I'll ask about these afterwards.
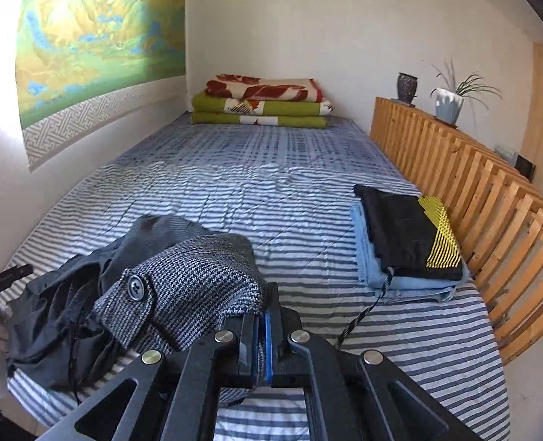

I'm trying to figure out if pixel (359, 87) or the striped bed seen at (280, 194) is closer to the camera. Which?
the striped bed seen at (280, 194)
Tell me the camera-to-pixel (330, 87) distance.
approximately 66.5 in
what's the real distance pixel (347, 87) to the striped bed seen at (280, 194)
approximately 61.3 in
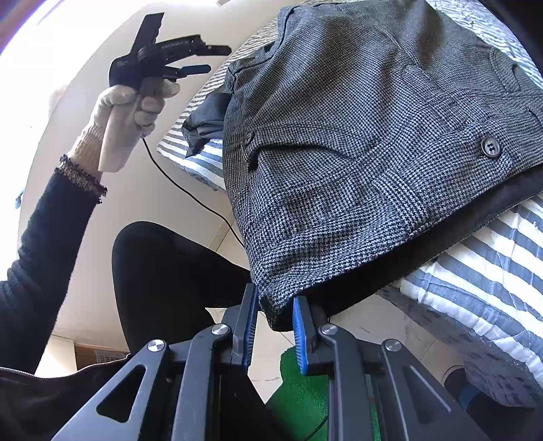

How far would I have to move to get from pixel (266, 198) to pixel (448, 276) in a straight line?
approximately 5.0 in
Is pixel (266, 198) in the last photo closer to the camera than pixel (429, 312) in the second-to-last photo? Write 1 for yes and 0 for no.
1
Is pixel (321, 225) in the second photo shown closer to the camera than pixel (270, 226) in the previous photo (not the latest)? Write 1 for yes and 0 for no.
1
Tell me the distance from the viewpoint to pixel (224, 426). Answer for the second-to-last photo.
approximately 8.5 in
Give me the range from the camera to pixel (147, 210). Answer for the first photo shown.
approximately 23.9 in
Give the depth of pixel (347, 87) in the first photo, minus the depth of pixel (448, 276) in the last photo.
62.2 in
